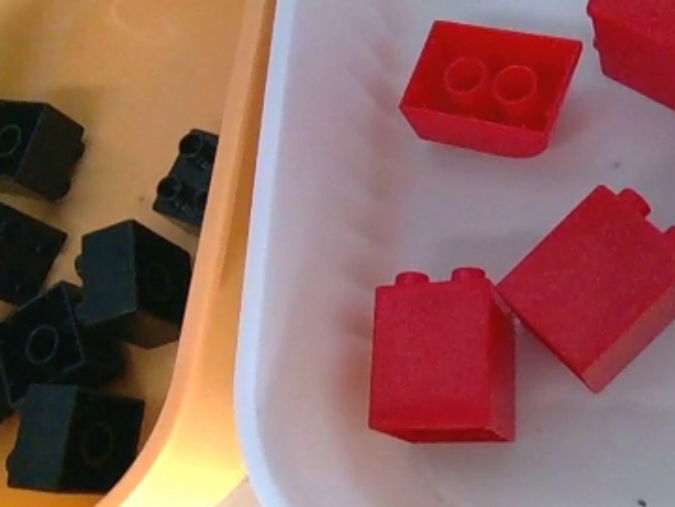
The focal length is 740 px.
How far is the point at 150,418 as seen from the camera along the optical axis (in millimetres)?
250

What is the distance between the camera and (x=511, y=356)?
0.655ft

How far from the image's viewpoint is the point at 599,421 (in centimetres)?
19.0

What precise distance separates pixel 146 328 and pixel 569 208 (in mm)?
137

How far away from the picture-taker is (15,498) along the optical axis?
0.824 ft

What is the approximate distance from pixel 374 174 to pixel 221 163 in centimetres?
5.9

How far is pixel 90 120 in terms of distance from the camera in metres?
0.310

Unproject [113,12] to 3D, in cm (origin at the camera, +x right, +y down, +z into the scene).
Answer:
(-9.1, -9.8, 32.5)

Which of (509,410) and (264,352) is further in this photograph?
(509,410)

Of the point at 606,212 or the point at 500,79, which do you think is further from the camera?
the point at 500,79

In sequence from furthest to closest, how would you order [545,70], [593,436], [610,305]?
[545,70] → [593,436] → [610,305]

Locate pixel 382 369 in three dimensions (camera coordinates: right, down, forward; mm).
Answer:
(12, 30, 189)

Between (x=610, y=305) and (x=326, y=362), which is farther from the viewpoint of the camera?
(x=326, y=362)

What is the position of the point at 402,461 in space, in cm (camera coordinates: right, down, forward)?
(1.9, 6.0, 20.7)

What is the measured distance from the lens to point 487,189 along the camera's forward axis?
0.747 ft

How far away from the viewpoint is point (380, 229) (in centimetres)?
23.1

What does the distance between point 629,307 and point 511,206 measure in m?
0.063

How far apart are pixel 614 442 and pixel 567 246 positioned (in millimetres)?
56

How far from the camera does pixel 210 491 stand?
0.209 meters

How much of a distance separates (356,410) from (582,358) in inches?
2.56

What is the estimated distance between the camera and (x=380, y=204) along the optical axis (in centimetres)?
23.3

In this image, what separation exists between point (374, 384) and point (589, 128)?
0.104 m

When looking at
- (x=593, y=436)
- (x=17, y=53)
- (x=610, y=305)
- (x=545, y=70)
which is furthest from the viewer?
(x=17, y=53)
